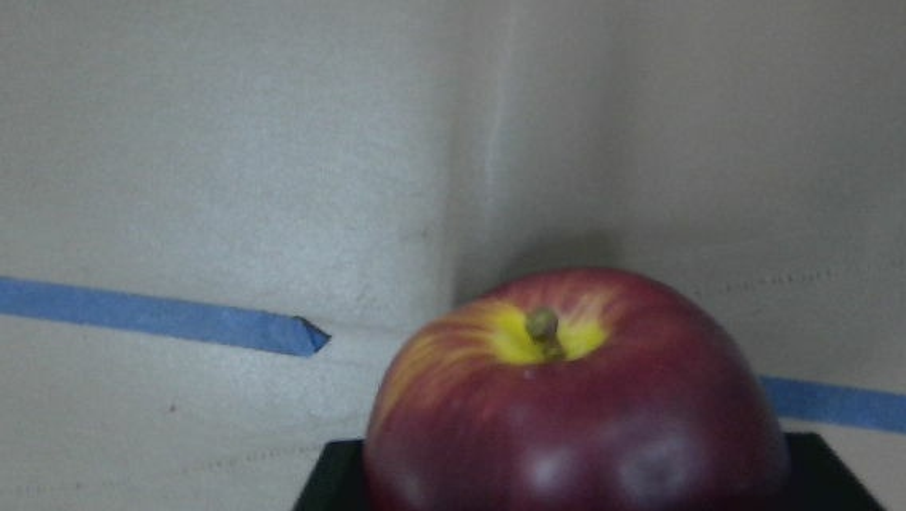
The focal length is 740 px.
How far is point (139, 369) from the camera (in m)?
0.184
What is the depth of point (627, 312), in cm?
13.8
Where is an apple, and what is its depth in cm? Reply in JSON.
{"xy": [571, 423], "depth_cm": 11.7}
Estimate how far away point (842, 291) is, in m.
0.164
